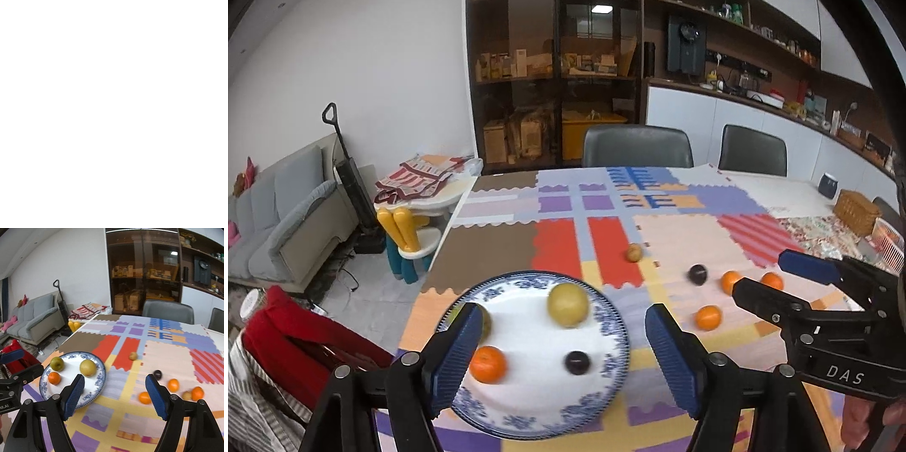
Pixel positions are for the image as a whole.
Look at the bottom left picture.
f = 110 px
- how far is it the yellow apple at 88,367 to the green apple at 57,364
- 0.110 meters.
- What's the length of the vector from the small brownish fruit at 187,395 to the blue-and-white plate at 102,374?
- 0.235 meters.
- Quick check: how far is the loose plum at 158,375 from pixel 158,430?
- 0.147 meters.
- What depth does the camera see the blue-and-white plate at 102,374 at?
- 0.283 meters.
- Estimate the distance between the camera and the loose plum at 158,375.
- 0.252 meters.
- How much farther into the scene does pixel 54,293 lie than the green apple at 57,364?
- 1.504 meters.
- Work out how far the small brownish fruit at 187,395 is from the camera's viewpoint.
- 0.183 meters.
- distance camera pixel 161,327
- 0.514 meters.
